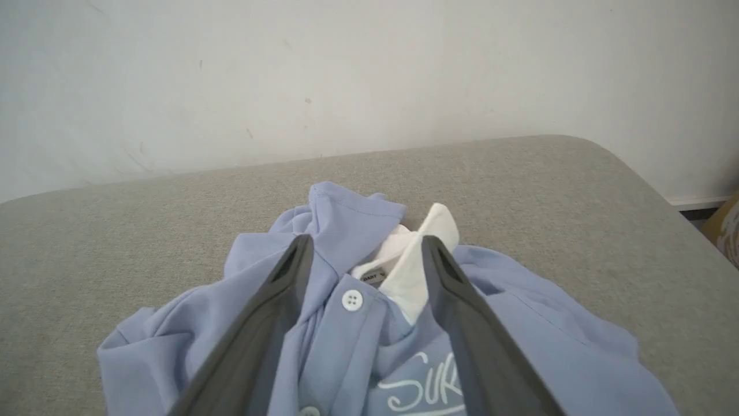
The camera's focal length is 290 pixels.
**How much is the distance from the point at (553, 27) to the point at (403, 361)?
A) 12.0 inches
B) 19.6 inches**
B) 19.6 inches

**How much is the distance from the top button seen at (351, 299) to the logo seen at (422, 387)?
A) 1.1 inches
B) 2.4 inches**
B) 2.4 inches

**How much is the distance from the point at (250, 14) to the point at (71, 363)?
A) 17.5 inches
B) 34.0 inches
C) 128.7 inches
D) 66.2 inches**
A) 17.5 inches

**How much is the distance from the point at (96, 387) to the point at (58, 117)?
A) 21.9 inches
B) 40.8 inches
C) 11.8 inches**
A) 21.9 inches

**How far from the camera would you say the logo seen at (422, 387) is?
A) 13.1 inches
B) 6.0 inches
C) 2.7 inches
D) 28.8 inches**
B) 6.0 inches

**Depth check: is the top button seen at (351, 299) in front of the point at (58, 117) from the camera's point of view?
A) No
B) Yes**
B) Yes

